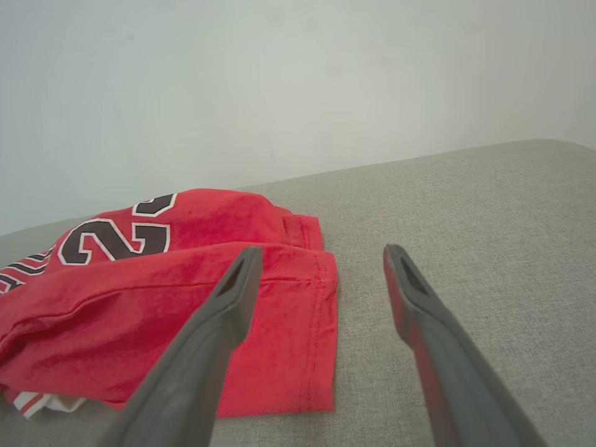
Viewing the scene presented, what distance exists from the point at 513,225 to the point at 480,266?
2.57 inches

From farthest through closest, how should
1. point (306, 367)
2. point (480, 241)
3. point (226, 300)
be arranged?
point (480, 241) → point (306, 367) → point (226, 300)

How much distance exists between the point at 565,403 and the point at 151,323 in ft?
0.776

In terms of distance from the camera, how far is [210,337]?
7.4cm

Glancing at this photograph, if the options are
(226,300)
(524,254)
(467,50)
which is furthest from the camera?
(467,50)

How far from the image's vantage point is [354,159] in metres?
0.624

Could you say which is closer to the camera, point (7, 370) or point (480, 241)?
point (7, 370)

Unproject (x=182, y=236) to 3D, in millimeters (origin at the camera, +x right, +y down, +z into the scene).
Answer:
(-95, 12, 264)

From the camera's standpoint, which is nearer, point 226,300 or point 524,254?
point 226,300

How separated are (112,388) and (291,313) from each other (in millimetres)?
115

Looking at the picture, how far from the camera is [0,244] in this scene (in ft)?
1.710

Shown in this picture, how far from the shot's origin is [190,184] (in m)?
0.692

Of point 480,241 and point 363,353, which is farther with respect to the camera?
point 480,241

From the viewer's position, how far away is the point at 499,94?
0.535 metres

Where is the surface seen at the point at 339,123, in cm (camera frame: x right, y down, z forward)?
(8.3, -19.3, 59.9)

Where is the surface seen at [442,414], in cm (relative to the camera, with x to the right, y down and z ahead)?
(3.1, 4.2, 6.0)

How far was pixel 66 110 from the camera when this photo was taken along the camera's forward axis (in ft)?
2.123

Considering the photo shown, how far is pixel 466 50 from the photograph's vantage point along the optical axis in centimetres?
51.3

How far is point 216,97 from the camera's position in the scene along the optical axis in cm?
60.4

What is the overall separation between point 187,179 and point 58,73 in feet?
0.937

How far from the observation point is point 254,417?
0.549ft

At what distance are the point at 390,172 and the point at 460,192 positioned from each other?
110mm

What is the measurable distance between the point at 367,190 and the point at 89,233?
10.90 inches
